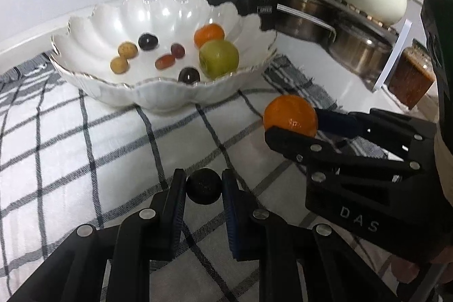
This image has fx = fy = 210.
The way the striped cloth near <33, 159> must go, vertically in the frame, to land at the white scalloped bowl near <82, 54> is up.
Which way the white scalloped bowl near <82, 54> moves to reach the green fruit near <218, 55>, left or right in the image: right.
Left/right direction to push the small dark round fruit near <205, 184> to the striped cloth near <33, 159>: left.
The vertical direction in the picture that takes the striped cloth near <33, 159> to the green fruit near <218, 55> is up.
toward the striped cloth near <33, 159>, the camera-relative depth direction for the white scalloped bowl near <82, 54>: closer
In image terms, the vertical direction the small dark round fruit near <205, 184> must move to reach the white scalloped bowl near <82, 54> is up.
